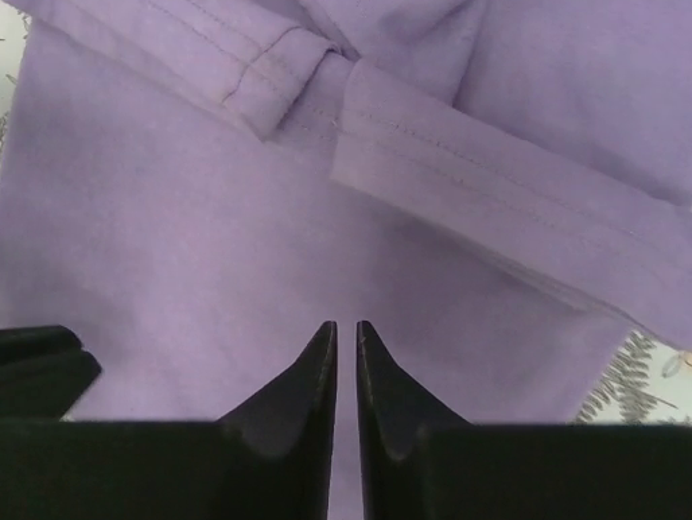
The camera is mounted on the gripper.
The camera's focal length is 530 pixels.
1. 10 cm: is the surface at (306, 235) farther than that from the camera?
Yes.
